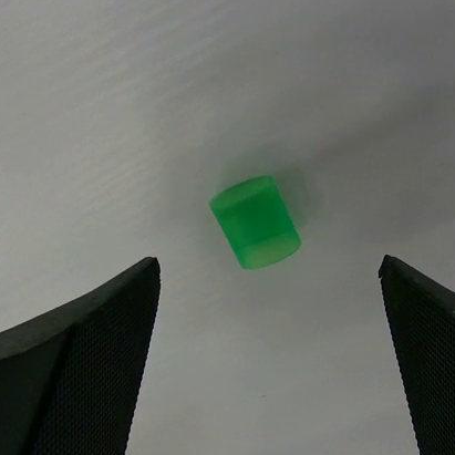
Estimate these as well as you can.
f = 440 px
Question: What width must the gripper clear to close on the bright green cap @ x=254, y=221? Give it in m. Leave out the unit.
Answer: 0.027

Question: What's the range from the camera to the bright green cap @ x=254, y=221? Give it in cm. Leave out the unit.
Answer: 16.6

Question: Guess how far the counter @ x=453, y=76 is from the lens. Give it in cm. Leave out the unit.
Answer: 15.4

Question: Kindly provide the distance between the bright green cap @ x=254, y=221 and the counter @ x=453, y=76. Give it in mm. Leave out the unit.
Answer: 89

